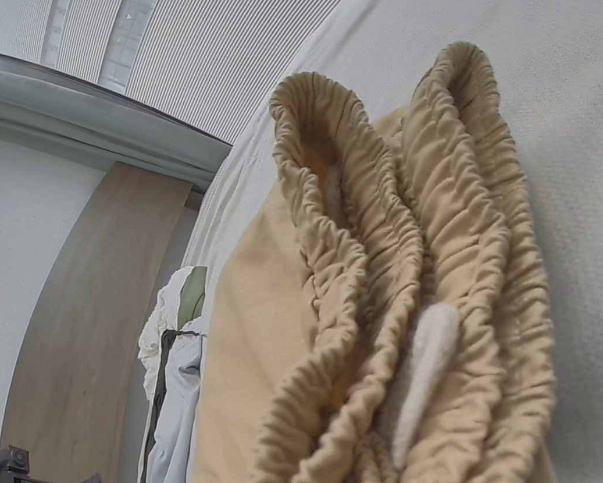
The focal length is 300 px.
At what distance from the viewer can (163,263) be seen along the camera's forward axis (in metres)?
1.20

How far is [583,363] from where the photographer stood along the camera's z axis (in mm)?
43

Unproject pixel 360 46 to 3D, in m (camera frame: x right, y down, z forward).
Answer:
(0.052, -0.211, 0.307)

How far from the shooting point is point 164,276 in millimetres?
1168

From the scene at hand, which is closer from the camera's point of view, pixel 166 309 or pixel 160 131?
pixel 166 309

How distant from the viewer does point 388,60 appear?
0.728 feet

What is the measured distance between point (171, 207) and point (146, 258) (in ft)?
0.95

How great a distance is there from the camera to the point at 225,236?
0.54 meters

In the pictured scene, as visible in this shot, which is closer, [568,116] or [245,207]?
[568,116]

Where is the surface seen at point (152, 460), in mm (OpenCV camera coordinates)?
(-255, 314, 381)

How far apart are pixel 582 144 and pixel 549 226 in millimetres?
28

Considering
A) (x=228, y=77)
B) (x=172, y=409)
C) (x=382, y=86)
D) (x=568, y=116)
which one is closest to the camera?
(x=568, y=116)

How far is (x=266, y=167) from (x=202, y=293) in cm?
25.7

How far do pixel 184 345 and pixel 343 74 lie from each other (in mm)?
442

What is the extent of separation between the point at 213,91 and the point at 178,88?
156mm

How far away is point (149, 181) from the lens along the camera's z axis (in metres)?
1.40

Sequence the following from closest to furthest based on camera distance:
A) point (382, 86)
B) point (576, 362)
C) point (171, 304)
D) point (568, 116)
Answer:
point (576, 362)
point (568, 116)
point (382, 86)
point (171, 304)

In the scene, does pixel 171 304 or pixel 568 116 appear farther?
pixel 171 304

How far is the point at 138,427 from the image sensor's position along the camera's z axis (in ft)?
2.62

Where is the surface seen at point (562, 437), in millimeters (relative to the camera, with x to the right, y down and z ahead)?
(55, 40, 39)

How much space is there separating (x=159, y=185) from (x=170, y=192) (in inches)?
2.57

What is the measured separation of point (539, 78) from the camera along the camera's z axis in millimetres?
87

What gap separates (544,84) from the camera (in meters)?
0.08
